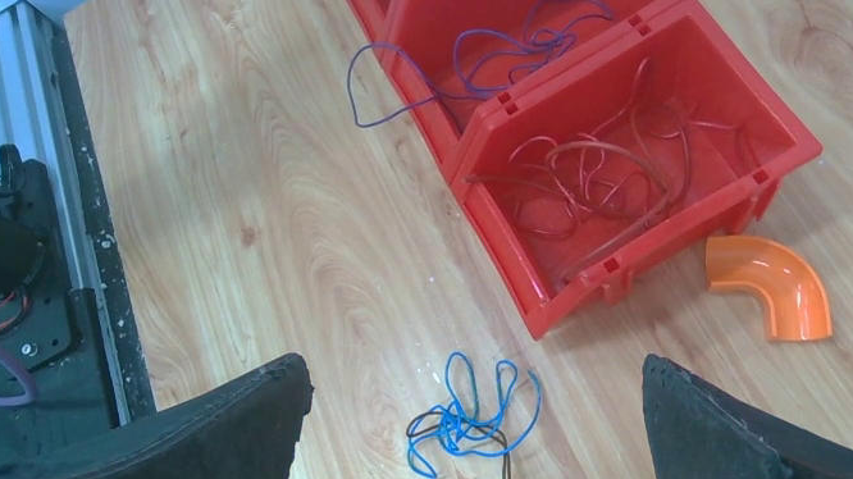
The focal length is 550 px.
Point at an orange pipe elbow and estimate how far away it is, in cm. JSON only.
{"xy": [755, 268], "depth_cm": 33.3}
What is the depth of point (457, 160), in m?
0.355
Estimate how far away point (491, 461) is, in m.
0.353
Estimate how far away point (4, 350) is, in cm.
44.2
